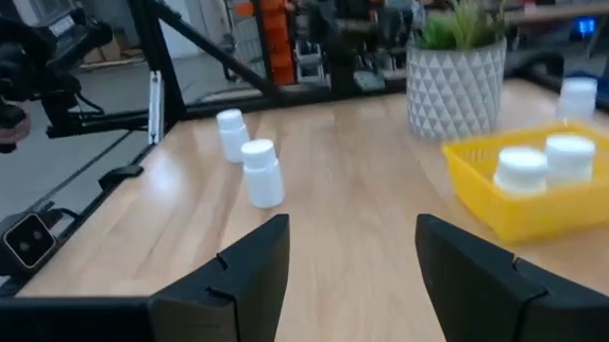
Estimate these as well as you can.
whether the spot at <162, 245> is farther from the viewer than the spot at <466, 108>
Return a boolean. false
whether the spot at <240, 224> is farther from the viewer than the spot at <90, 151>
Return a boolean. false
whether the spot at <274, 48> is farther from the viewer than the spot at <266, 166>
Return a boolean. true
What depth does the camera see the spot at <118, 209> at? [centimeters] 44.4 cm
